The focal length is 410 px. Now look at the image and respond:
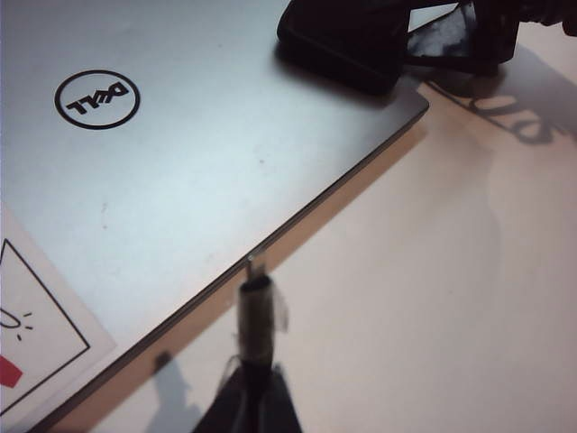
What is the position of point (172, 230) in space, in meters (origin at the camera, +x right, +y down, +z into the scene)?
(-0.056, 0.006, 0.187)

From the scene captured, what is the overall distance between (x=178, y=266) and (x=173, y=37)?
14.4 centimetres

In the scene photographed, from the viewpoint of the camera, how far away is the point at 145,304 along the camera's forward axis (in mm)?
170

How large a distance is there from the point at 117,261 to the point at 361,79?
0.567 feet

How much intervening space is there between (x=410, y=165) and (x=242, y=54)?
0.409 ft

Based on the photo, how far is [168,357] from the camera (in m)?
0.179

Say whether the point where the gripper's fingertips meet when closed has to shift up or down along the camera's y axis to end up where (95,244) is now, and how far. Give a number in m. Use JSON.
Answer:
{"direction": "up", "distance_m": 0.026}

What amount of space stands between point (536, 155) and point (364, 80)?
13.9 centimetres

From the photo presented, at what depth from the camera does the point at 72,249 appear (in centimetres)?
17.4

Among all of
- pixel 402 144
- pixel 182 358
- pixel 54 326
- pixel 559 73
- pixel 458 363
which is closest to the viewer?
pixel 54 326

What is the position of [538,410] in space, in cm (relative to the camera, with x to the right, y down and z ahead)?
(12.0, 9.6, 20.3)

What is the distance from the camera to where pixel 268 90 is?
0.240m

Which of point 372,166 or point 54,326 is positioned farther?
point 372,166

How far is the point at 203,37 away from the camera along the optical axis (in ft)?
0.816

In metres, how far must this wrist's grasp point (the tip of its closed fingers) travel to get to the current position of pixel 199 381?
0.094

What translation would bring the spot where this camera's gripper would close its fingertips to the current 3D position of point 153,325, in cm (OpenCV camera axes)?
(-4.9, 0.6, 7.2)

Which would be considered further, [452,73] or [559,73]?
[559,73]

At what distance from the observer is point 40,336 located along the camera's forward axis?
156mm

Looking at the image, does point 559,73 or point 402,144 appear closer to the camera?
point 402,144

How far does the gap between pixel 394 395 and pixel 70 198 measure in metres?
0.173

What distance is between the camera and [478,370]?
0.206 metres

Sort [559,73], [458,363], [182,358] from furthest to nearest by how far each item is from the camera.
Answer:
[559,73], [458,363], [182,358]

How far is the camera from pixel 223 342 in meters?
0.187

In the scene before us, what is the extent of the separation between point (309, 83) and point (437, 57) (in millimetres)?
103

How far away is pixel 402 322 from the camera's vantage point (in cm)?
21.0

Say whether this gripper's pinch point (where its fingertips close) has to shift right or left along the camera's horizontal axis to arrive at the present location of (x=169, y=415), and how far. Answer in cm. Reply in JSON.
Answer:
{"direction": "left", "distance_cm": 4.3}

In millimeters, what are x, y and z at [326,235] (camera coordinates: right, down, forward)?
(17, 10, 225)
